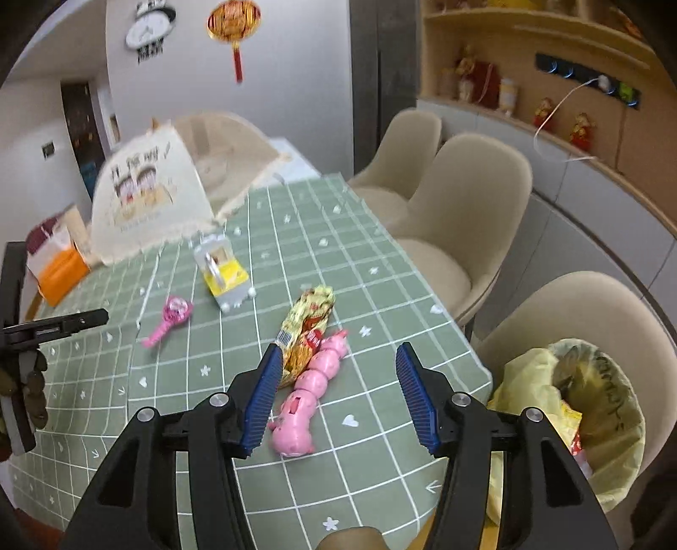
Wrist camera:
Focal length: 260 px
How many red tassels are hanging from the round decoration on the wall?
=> There is one red tassel hanging from it.
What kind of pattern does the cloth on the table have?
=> It has a grid of white lines with little white shapes such as hearts and flowers.
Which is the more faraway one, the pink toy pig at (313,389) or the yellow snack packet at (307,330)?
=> The yellow snack packet
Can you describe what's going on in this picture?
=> A gripper with blue-padded jaws is held over a table with a green cloth, where a pink segmented toy, a shiny snack packet and a few other small items lie, with beige chairs around it.
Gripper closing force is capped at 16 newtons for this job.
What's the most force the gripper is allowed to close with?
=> The closing force is capped at 16 newtons.
